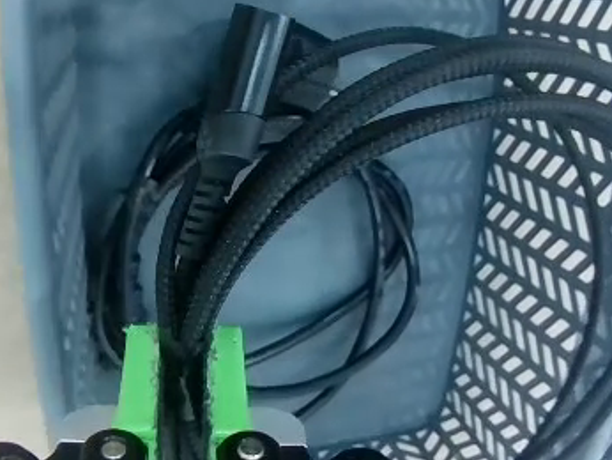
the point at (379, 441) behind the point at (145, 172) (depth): 11.9 cm
